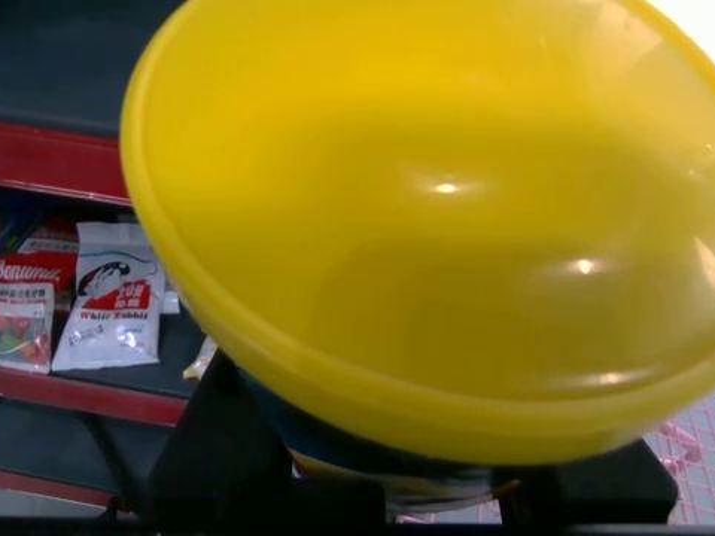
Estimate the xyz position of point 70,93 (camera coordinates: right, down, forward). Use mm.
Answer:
(-191, -117, 317)

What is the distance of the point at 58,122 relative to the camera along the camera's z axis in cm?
29.7

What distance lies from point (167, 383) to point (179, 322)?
9.1cm

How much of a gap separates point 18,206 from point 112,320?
0.939 feet

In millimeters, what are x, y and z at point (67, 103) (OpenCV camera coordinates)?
(-188, -107, 309)

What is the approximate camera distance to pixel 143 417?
2.099 ft

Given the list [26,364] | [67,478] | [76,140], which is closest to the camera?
[76,140]

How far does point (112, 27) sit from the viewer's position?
0.381 metres

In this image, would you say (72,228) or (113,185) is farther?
(72,228)

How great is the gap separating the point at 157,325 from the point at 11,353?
0.618 feet

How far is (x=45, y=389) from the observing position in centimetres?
62.8

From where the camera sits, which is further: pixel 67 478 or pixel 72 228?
pixel 67 478

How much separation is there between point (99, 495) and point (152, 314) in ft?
1.649

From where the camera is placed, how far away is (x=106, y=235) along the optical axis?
0.694 metres

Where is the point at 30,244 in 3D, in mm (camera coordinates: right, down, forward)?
(-486, -34, 705)

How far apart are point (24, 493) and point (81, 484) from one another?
0.132 metres

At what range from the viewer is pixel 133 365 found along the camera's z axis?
0.633m

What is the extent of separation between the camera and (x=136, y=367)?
2.080ft

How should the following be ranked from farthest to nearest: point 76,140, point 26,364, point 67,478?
point 67,478 > point 26,364 > point 76,140

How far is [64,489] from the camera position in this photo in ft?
3.000

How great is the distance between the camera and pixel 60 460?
92.7 cm

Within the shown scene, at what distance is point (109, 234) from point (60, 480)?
1.787 feet

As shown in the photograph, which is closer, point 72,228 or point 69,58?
point 69,58
